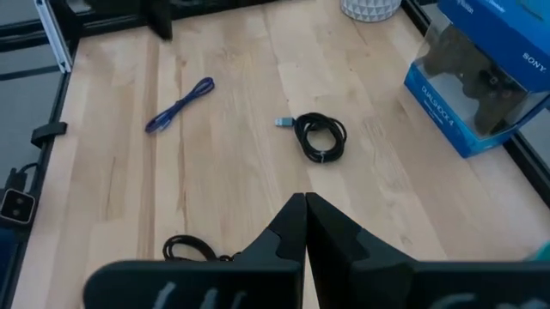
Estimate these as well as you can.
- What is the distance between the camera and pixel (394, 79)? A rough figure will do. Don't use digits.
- Fifty centimetres
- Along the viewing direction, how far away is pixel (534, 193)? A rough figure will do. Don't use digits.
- Thirty-eight centimetres
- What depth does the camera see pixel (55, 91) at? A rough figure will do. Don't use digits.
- Fifty-five centimetres
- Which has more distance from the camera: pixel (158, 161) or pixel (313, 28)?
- Pixel (313, 28)
